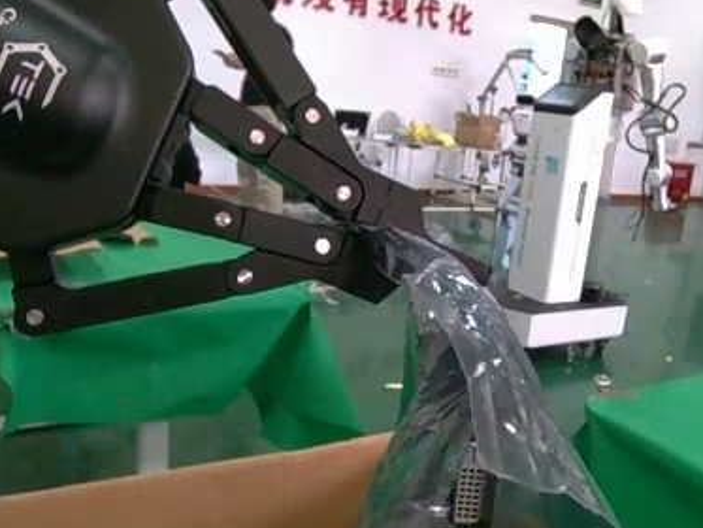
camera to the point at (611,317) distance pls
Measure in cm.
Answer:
311.3cm
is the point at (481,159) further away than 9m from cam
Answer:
No
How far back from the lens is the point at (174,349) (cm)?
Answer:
132.0cm
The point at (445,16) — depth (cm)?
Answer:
633.7cm
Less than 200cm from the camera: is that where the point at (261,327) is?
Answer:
Yes
